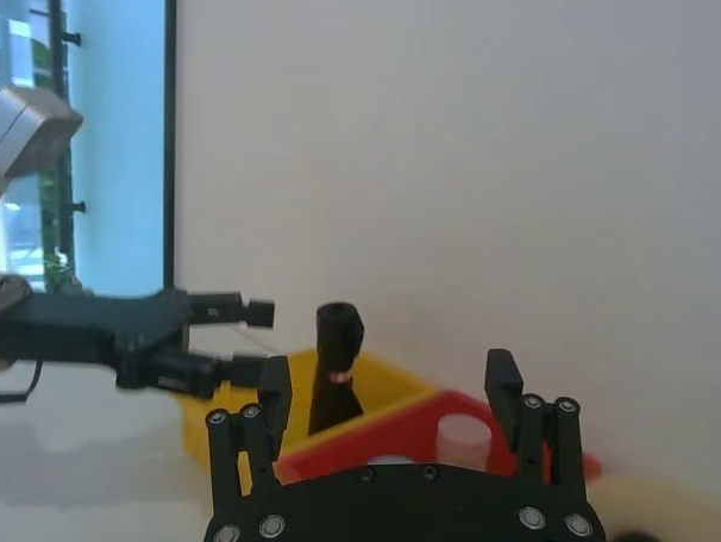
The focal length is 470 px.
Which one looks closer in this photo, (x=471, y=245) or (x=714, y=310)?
(x=714, y=310)

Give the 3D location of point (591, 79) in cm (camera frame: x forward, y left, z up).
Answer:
(40.9, -20.7, 17.2)

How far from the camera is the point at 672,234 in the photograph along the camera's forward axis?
0.379 metres

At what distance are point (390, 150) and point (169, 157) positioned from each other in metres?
0.547

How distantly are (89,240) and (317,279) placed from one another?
102.0cm

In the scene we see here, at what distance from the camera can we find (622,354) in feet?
1.384

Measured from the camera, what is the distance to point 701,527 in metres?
0.371

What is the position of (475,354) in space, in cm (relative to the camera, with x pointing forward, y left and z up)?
(53.1, -13.1, -9.5)

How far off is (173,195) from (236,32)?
1.157 feet

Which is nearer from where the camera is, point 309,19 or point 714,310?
point 714,310

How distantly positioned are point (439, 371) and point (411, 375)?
0.036 metres

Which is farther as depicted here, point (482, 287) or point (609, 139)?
point (482, 287)

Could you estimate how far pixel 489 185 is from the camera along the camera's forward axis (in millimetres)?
493

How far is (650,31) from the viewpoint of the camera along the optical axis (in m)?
0.375

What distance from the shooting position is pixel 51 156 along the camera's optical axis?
0.816 ft

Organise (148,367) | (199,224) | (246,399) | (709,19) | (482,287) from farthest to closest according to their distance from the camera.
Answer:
(199,224)
(246,399)
(482,287)
(709,19)
(148,367)

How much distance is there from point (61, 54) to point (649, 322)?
1597 mm

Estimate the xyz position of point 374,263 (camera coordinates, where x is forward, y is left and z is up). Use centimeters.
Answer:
(61.5, -1.8, 0.9)

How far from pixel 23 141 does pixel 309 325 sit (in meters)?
0.522

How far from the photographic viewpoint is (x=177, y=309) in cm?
28.8

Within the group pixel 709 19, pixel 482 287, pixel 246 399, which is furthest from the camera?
pixel 246 399

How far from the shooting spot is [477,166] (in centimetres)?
49.9

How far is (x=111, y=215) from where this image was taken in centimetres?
124.4
